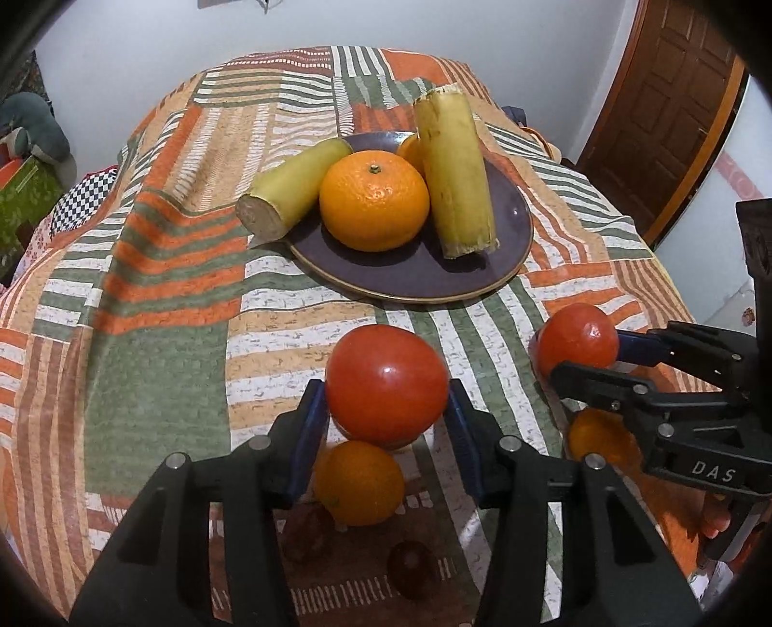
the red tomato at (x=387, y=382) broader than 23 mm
yes
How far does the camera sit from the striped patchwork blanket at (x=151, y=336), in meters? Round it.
0.13 m
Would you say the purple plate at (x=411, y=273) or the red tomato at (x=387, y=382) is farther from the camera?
the purple plate
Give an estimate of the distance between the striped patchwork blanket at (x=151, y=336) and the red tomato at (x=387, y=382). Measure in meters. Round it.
0.15 m
